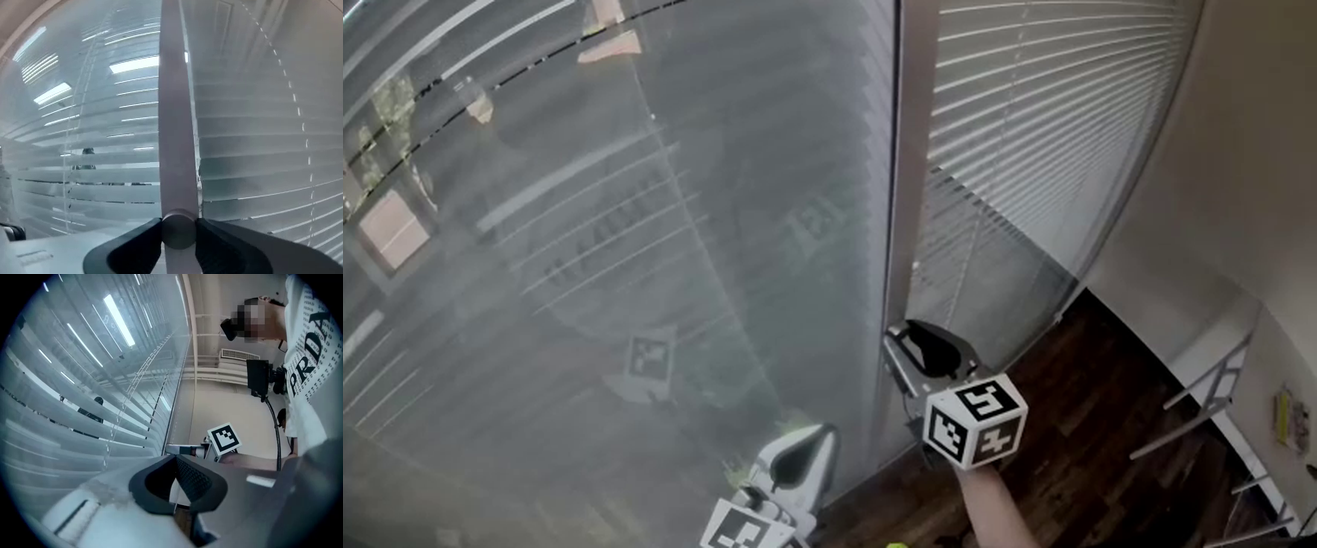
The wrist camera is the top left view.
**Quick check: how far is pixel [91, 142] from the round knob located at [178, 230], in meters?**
About 0.190m

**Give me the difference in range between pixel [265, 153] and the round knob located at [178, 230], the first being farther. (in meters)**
About 0.059m

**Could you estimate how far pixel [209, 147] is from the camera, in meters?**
About 0.162m

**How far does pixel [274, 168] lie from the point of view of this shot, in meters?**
About 0.141m

